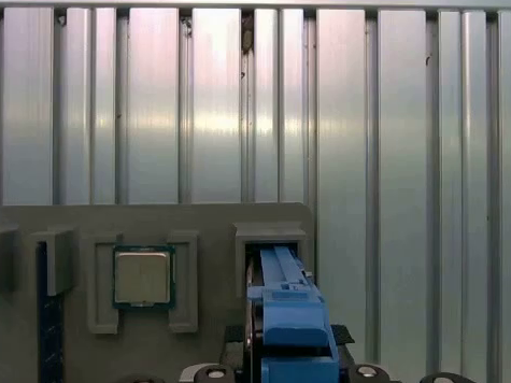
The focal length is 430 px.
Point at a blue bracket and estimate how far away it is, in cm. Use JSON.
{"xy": [299, 378], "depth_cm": 11.2}
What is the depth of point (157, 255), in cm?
25.0
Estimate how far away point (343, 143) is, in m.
0.28
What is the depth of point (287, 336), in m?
0.12
